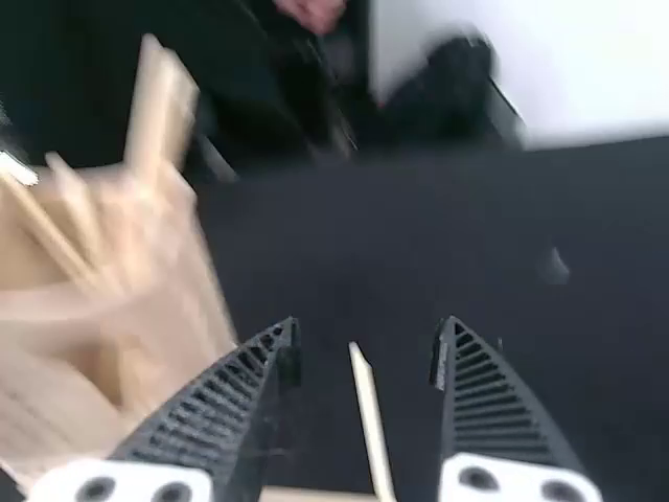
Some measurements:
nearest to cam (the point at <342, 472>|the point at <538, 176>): point at <342, 472>
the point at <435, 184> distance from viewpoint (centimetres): 38
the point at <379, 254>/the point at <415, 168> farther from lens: point at <415, 168>
